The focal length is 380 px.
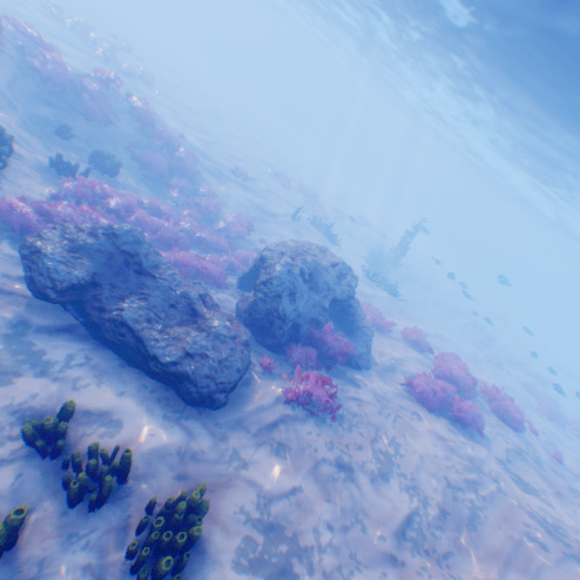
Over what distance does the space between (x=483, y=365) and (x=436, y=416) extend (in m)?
15.8

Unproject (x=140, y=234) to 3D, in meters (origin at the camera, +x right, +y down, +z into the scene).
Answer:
(-3.28, -1.24, 8.34)

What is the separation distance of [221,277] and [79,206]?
474cm

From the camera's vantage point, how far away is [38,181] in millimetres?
11015

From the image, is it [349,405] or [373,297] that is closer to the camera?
[349,405]

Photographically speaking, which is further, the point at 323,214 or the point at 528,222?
the point at 528,222

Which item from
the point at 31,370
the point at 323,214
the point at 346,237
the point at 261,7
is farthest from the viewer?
the point at 261,7

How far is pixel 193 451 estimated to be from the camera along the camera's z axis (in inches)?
260

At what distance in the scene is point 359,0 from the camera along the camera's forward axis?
2419 cm

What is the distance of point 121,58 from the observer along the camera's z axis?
28449 mm

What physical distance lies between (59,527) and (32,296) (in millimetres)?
4712

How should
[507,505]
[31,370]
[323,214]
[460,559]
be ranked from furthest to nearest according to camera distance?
[323,214], [507,505], [460,559], [31,370]

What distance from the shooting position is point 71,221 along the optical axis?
10226 millimetres

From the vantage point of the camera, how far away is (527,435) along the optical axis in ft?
45.9

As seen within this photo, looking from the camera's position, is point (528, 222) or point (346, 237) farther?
point (528, 222)

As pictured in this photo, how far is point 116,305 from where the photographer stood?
750cm

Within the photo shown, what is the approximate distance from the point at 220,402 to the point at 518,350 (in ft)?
126

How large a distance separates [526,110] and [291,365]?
69.2 ft

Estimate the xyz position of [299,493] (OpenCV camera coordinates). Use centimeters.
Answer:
(19, 361, 677)

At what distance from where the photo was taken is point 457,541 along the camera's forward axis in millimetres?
7300

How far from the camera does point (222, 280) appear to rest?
1272 centimetres

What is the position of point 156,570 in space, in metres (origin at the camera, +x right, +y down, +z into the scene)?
(-1.61, 3.39, 4.70)

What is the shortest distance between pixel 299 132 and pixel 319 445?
79783mm
